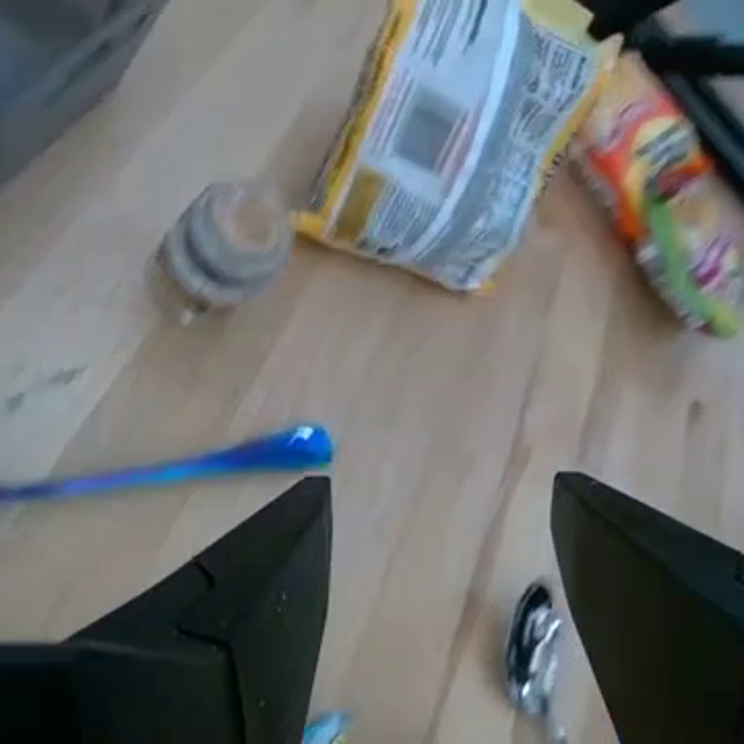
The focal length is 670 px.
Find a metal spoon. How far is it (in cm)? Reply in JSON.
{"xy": [538, 623], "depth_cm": 31.1}
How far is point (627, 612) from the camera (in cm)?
8.1
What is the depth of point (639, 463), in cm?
42.0
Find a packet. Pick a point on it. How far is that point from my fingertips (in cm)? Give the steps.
Where the fingertips would meet: at (437, 496), depth ≈ 11.0 cm
Packet: at (482, 69), depth ≈ 29.6 cm
Forward = object depth - fingertip depth = 29.6 - 11.0 = 18.6 cm
Right of the fingertips ≈ 3.8 cm
Down from the fingertips ≈ -15.7 cm
Distance = √(forward² + right² + down²) = √(18.6² + 3.8² + (-15.7)²) = 24.6 cm
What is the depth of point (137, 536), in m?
0.242
